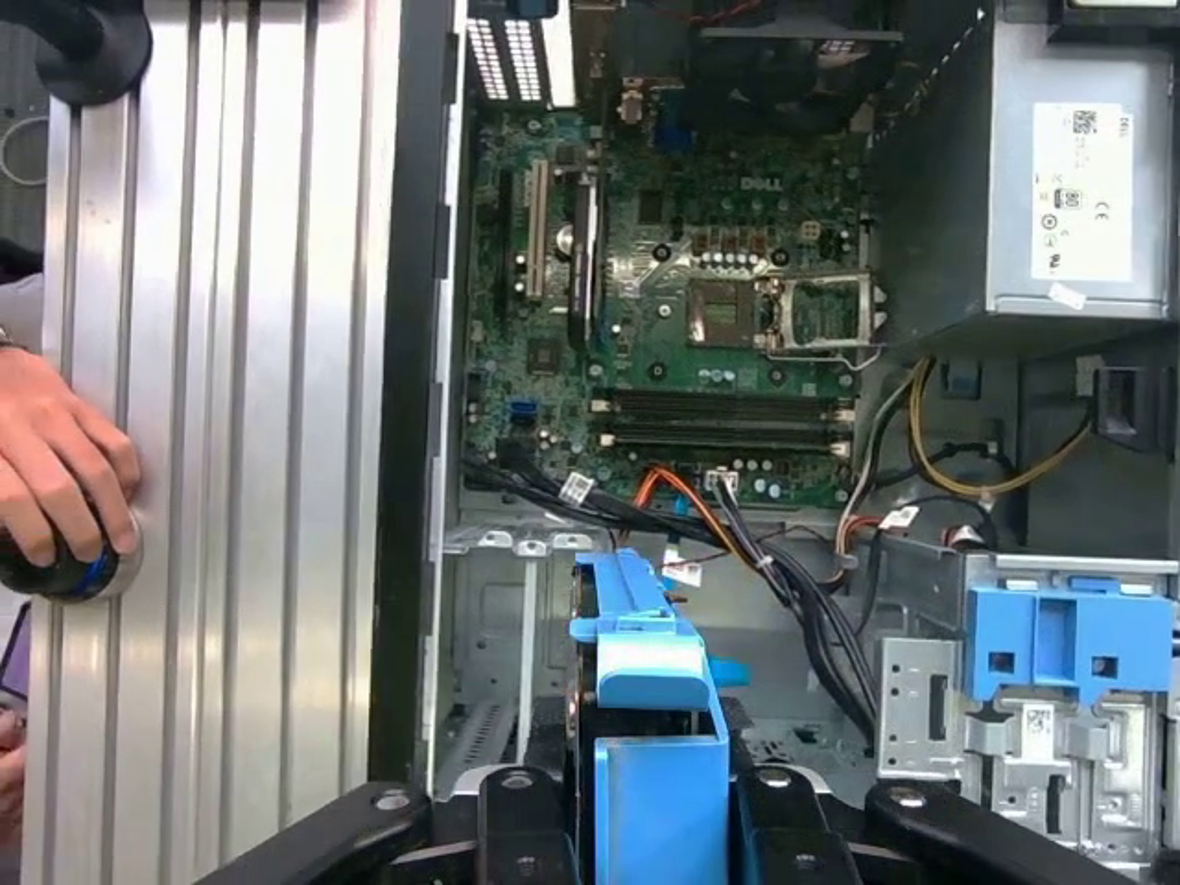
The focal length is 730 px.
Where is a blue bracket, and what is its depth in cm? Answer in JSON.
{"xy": [1092, 640], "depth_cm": 29.9}
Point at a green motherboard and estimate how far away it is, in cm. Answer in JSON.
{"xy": [666, 308], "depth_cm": 45.6}
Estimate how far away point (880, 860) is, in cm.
10.4
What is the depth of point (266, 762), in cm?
48.1
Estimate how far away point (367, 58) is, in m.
0.489
